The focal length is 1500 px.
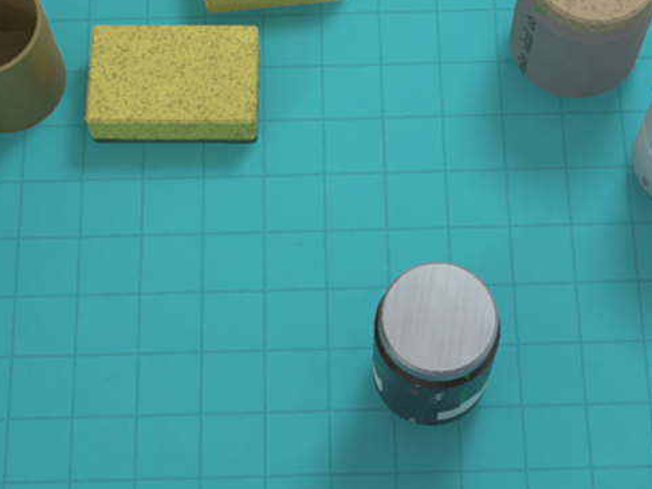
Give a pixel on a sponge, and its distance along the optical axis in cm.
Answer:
(173, 85), 96.9 cm

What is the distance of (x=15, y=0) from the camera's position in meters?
0.98

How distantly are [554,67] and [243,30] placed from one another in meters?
0.20

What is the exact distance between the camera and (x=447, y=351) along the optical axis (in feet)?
2.69

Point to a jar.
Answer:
(585, 3)

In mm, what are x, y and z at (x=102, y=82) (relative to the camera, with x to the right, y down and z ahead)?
(-145, -105, 970)

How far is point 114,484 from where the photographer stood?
2.995 ft

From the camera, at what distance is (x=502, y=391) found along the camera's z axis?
928 millimetres

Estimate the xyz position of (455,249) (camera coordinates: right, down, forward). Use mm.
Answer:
(83, 3, 961)

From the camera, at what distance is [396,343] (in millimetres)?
824

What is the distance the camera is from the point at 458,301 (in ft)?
2.73

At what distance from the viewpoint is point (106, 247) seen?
0.97 meters

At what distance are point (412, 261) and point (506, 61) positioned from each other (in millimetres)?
158

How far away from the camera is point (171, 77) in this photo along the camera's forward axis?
3.185 feet
